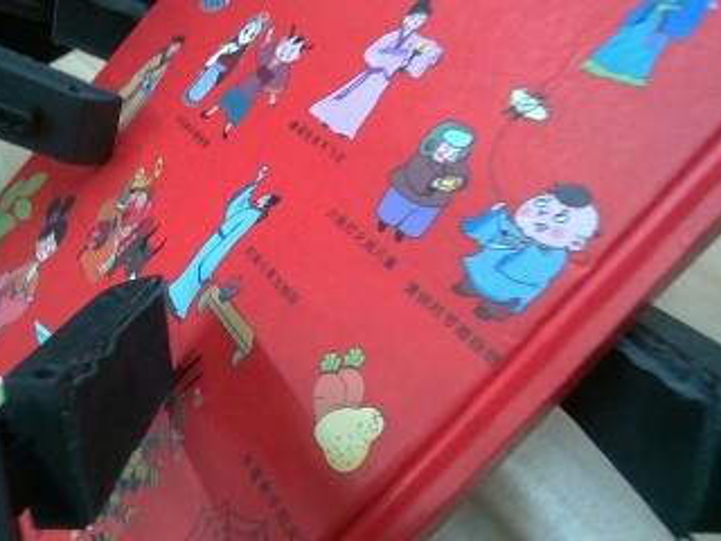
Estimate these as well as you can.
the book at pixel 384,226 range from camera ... 8.6 centimetres
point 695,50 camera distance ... 7.2 centimetres
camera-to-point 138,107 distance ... 14.5 centimetres
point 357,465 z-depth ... 7.9 centimetres
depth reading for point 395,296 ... 8.5 centimetres
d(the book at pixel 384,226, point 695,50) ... 5.0 centimetres
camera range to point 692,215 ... 7.5 centimetres
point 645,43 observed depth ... 7.6 centimetres
